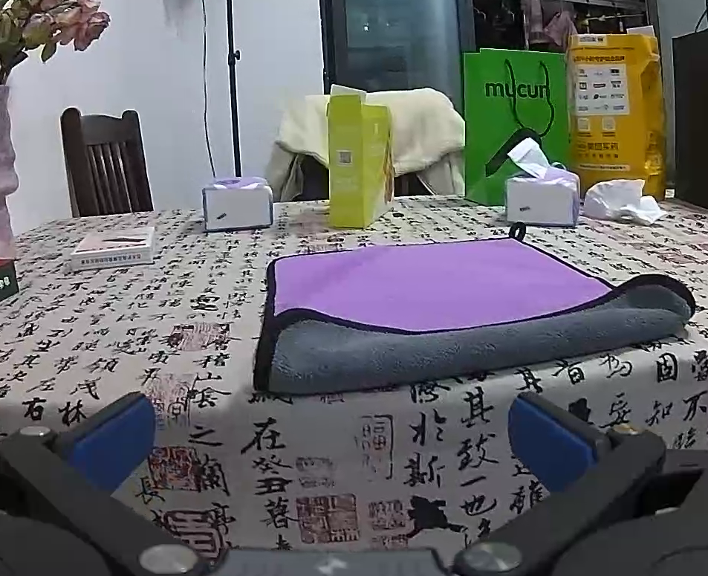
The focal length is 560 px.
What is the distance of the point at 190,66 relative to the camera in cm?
200.9

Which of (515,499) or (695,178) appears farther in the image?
(695,178)

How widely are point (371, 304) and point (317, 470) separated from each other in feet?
0.53

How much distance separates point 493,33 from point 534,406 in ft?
11.33

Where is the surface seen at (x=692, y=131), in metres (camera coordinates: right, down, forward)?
(0.653, -0.291, 0.893)

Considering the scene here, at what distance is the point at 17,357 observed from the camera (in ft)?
1.15

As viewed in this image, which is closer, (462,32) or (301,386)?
(301,386)

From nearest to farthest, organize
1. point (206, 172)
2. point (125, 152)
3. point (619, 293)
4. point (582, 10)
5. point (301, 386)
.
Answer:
point (301, 386), point (619, 293), point (125, 152), point (206, 172), point (582, 10)

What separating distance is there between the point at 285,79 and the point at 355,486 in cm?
214.6

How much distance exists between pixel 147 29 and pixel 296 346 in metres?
1.77

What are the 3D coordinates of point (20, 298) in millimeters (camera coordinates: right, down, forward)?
(-336, 14, 489)

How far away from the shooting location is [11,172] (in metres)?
0.64

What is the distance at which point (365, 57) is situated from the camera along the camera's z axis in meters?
2.36

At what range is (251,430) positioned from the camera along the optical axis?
295 millimetres

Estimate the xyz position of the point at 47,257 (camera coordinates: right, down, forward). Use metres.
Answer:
(-0.420, -0.038, 0.678)

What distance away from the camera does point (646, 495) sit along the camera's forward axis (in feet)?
0.27

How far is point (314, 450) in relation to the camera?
0.984 feet

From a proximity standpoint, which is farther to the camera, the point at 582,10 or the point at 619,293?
the point at 582,10

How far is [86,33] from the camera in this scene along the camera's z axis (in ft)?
1.96

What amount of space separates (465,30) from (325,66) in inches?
26.41

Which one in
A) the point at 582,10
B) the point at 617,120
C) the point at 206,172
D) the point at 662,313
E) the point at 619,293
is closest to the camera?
the point at 662,313

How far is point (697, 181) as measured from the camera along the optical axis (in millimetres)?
894

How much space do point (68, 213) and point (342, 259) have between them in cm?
82.7
